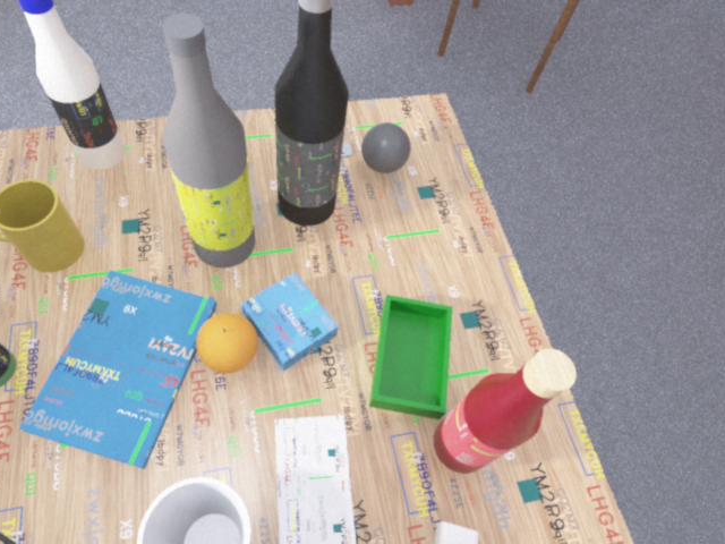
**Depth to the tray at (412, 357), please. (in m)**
0.611

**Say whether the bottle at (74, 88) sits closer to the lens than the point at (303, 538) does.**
No.

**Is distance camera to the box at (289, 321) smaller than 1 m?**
Yes.

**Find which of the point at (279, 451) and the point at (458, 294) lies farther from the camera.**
point at (458, 294)

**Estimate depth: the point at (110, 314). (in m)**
0.585

